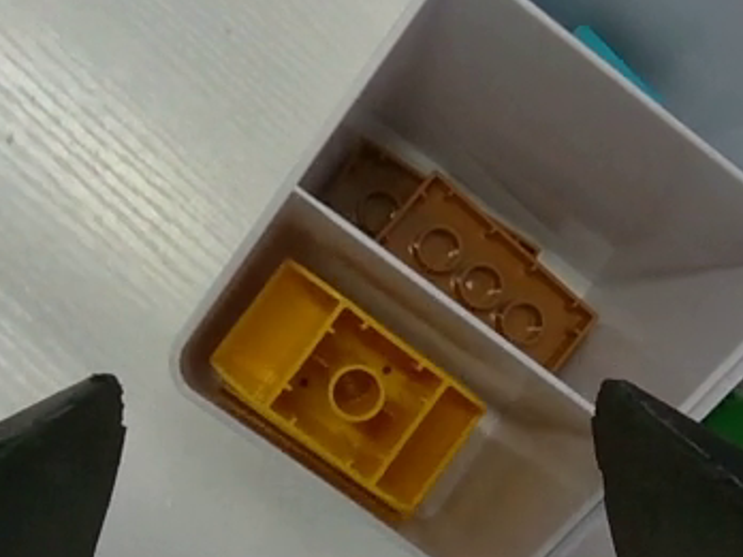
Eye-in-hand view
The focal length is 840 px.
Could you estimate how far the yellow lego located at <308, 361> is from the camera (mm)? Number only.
194
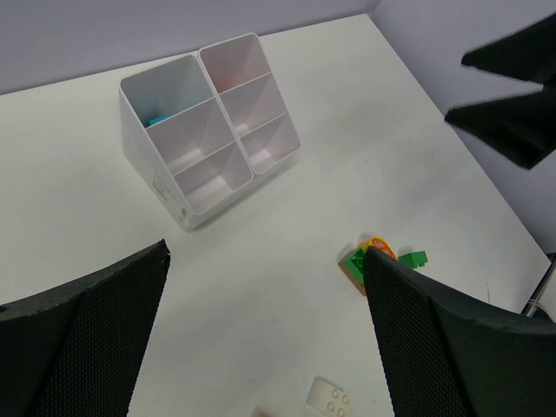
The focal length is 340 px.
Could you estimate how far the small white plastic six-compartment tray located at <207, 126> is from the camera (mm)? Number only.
438
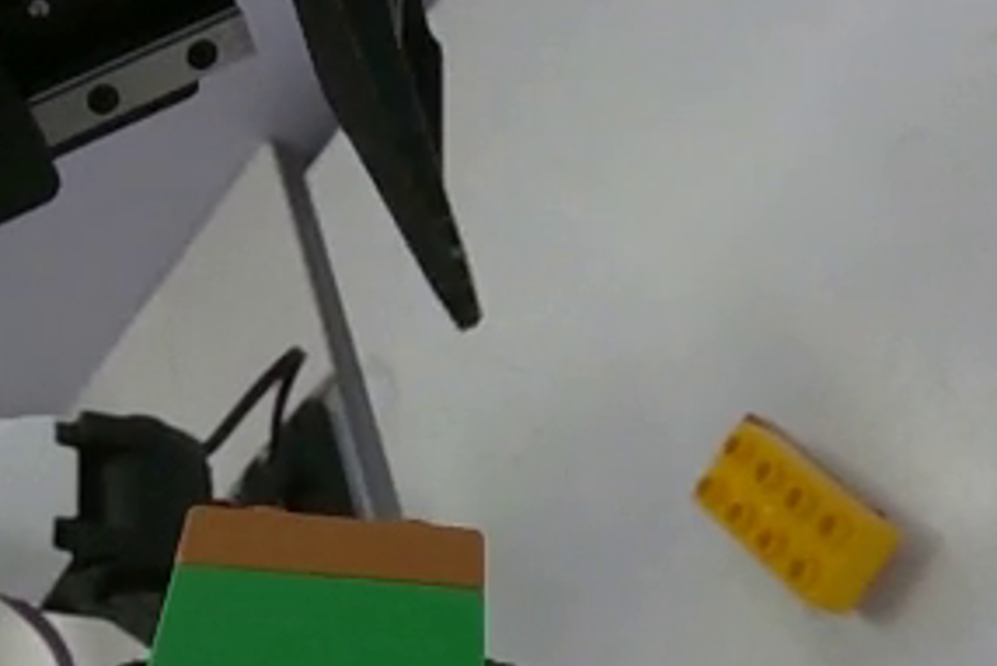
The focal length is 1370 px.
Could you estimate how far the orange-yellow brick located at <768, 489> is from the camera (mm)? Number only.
434
